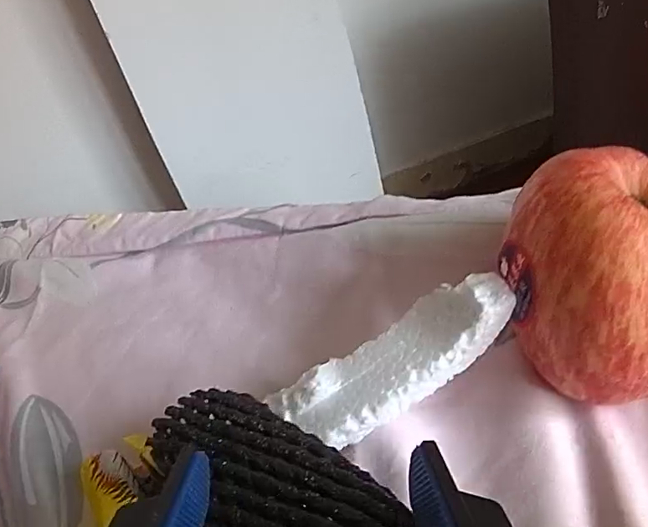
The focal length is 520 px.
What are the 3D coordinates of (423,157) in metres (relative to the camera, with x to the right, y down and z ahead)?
(0.211, -0.228, 1.075)

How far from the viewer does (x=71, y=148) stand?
2.166 ft

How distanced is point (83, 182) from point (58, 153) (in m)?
0.060

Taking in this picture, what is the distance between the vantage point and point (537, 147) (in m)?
1.129

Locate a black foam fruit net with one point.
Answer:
(306, 525)

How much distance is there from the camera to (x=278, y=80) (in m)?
0.618

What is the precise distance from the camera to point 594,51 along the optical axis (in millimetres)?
525

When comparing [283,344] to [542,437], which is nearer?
[542,437]

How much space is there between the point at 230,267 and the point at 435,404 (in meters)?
0.125

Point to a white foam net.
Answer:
[389, 366]

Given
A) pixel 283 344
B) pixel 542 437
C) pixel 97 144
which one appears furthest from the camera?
pixel 97 144

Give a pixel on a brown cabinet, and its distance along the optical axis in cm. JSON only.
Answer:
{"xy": [607, 39], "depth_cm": 49.9}

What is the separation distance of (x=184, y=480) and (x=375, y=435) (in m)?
0.084

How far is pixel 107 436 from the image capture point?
0.197 meters

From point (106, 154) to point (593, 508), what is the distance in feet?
2.374

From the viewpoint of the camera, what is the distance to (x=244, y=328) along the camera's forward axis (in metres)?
0.225

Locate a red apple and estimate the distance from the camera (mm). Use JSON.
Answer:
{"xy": [624, 274], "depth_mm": 120}

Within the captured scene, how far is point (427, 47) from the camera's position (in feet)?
3.048

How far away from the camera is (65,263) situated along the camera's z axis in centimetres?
29.1

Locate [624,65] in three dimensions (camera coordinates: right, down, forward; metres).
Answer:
(0.347, -0.239, 0.494)

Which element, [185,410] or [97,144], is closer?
[185,410]
